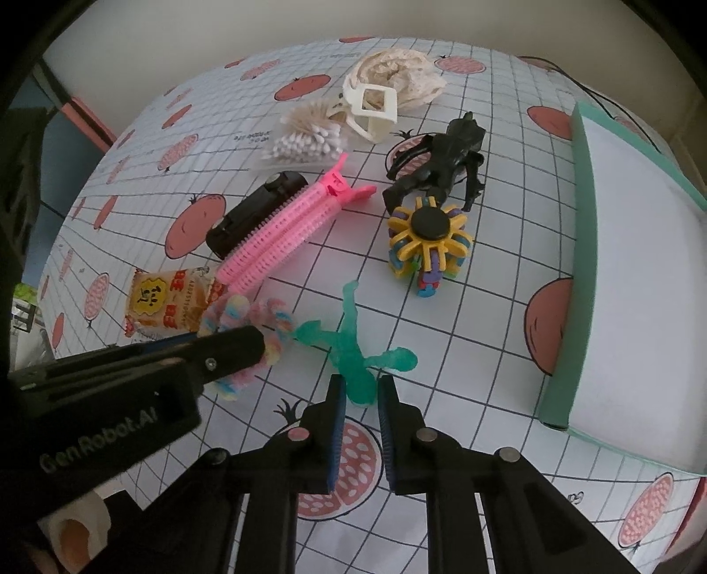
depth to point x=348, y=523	4.5 inches
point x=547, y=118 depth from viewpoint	6.6 inches
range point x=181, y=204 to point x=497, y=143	11.5 inches
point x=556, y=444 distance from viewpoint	4.2 inches
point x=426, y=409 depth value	5.0 inches
